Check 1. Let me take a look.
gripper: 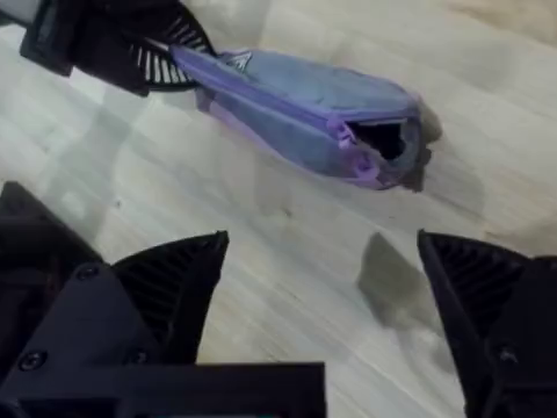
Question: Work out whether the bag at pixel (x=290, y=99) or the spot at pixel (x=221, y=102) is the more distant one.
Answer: the spot at pixel (x=221, y=102)

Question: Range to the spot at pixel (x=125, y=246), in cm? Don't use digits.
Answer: fifty centimetres

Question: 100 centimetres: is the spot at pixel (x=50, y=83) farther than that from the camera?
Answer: no

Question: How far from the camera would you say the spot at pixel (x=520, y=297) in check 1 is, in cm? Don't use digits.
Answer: twelve centimetres

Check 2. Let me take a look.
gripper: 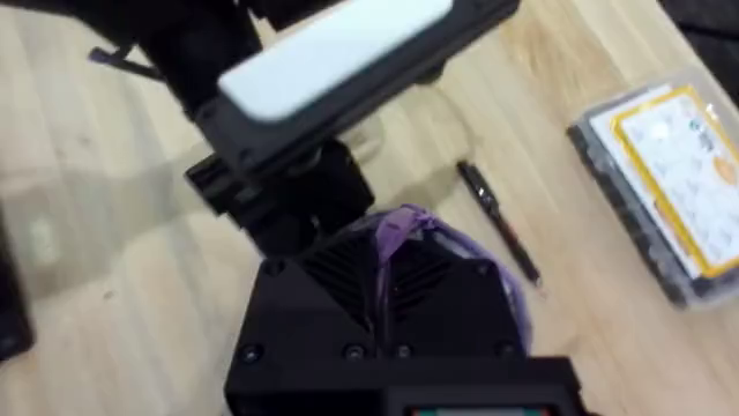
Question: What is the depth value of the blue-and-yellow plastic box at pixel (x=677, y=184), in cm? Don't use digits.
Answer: thirty-seven centimetres

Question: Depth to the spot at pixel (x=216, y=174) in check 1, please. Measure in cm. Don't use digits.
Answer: forty-three centimetres

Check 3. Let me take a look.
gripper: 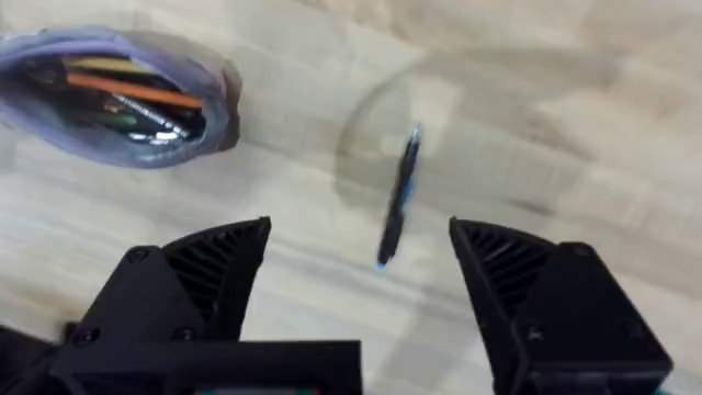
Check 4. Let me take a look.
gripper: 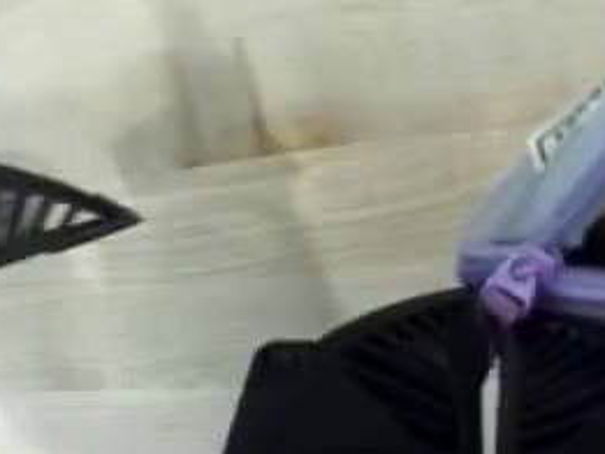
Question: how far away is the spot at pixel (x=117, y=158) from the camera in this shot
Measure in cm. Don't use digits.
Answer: thirty-eight centimetres

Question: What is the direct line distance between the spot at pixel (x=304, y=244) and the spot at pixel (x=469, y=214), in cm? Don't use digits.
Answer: seven centimetres

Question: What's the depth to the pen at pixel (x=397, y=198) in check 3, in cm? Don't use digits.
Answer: thirty-eight centimetres

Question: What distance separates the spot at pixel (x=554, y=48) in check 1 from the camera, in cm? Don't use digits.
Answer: twenty-eight centimetres

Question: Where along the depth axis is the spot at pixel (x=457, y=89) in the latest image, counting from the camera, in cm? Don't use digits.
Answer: twenty-nine centimetres

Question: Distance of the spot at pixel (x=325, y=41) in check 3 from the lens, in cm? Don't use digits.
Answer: thirty-five centimetres

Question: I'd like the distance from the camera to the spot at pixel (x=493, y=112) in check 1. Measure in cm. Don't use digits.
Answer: thirty centimetres

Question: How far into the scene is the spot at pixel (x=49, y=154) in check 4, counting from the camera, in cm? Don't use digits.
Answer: forty centimetres

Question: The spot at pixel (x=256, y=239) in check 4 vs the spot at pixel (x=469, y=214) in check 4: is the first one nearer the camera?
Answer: no

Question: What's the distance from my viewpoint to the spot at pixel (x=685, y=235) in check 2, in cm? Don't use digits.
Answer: thirty-six centimetres

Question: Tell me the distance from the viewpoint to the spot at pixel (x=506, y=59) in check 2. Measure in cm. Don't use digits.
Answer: forty-four centimetres

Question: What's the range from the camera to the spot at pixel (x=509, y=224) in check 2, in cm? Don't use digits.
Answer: thirty-nine centimetres

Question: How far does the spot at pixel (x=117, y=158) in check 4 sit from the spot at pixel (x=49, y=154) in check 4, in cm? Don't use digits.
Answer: four centimetres

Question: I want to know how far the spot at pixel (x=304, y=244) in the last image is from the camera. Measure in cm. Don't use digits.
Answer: thirty-four centimetres

